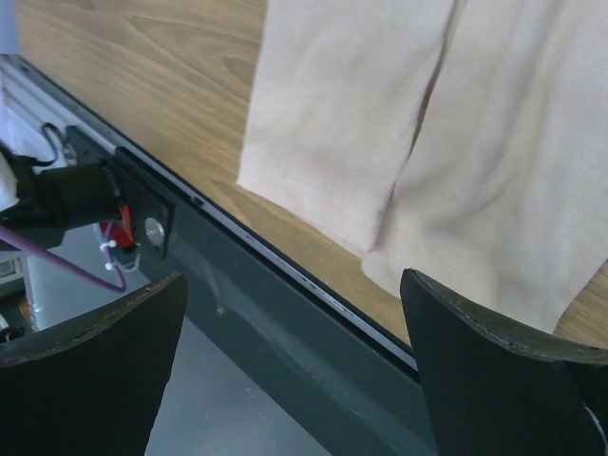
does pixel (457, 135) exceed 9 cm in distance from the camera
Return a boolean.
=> True
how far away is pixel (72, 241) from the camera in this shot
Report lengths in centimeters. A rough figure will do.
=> Looks like 48 cm.
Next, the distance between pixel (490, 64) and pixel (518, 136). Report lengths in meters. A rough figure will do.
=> About 0.03 m, straight-line.
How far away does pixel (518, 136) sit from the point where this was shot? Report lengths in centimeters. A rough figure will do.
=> It's 17 cm away.
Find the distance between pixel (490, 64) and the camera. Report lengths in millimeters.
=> Close to 164 mm.
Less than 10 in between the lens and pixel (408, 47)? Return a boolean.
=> True
